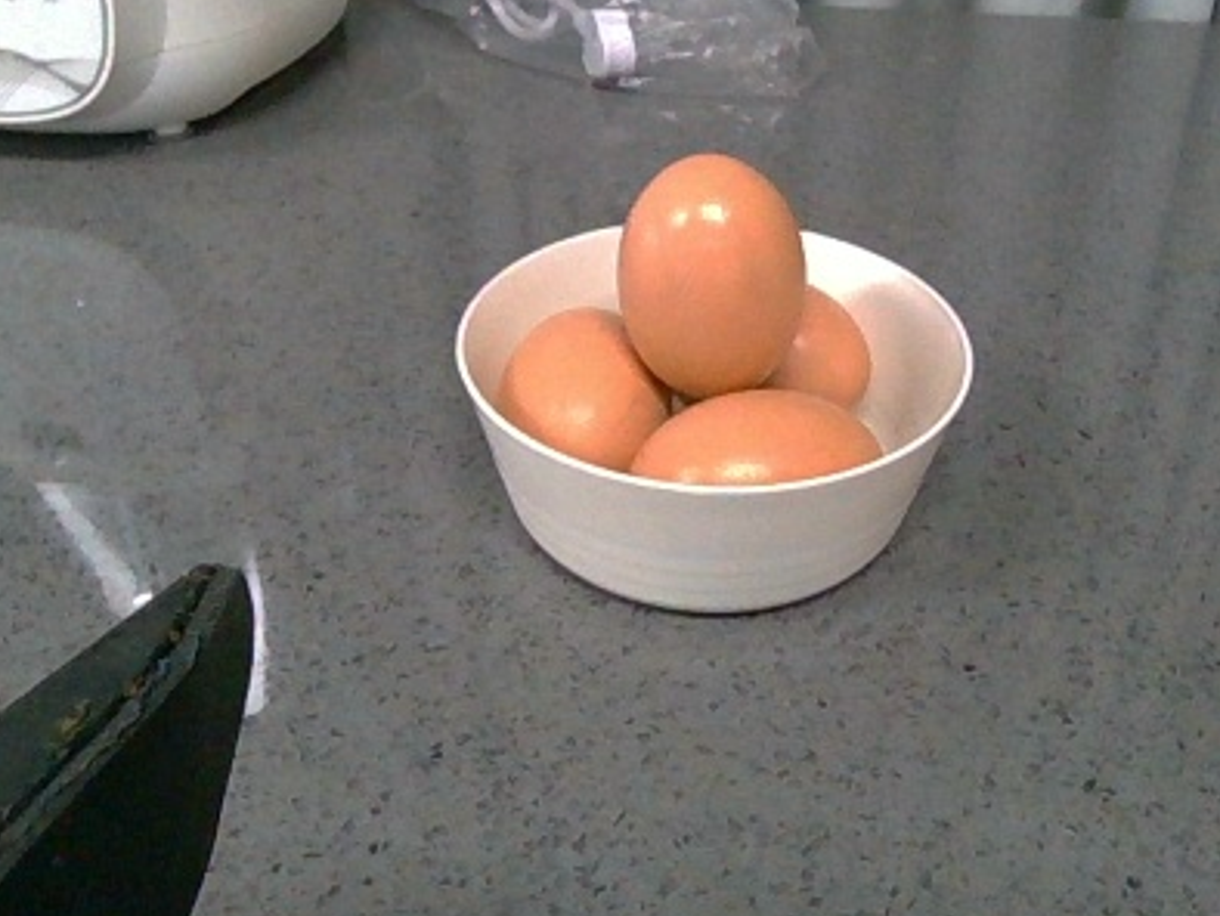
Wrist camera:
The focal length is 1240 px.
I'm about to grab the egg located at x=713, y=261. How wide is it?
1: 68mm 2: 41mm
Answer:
2
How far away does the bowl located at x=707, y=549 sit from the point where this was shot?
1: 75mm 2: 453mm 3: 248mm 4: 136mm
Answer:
3
